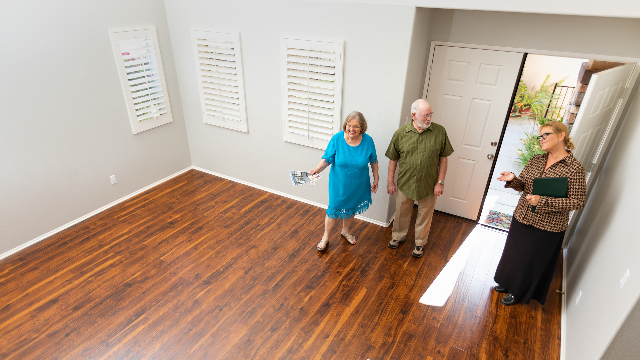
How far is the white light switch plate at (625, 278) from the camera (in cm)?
190.5
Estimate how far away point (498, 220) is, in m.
4.227
